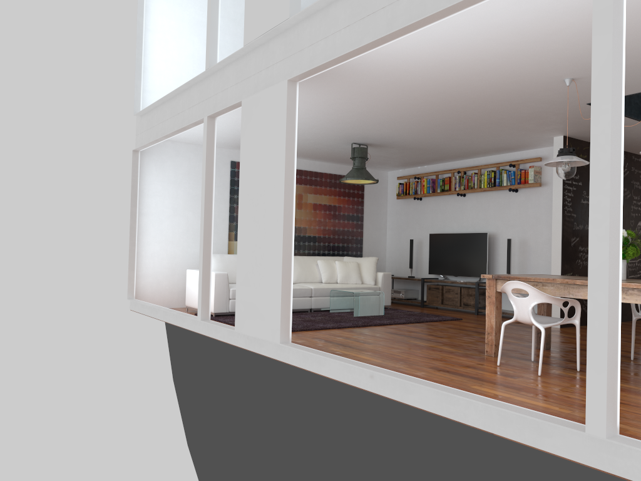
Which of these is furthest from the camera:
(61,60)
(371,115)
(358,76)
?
(61,60)

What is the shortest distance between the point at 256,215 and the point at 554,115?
3.71 meters

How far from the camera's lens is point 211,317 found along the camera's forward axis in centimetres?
709

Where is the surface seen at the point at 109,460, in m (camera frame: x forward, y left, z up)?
(7.67, 2.92, -3.03)

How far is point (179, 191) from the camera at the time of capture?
8396 mm

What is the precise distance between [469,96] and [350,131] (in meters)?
2.09

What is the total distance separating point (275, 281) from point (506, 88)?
2.91 metres

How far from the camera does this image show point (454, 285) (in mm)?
9364

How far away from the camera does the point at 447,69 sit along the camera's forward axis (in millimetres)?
4799

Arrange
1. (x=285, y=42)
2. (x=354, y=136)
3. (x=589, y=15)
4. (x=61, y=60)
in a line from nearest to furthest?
(x=589, y=15)
(x=285, y=42)
(x=354, y=136)
(x=61, y=60)

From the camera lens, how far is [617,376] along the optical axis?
2.31m

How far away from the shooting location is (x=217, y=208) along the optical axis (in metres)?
8.76

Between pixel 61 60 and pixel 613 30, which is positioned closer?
pixel 613 30

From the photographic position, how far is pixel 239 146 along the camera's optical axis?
8615 mm

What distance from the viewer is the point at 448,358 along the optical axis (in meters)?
4.84

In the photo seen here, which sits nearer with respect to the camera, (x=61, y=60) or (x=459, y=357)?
(x=459, y=357)

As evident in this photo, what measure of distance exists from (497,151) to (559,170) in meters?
3.64

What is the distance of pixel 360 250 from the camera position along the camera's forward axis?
10.4 m

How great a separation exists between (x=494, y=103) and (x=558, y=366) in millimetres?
2752

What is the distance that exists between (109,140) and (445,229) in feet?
19.3

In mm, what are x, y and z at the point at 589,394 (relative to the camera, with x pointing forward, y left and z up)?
(2321, -1124, -645)

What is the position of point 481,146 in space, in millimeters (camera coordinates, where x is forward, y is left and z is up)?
(8139, -2363, 1372)

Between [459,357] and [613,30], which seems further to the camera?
[459,357]
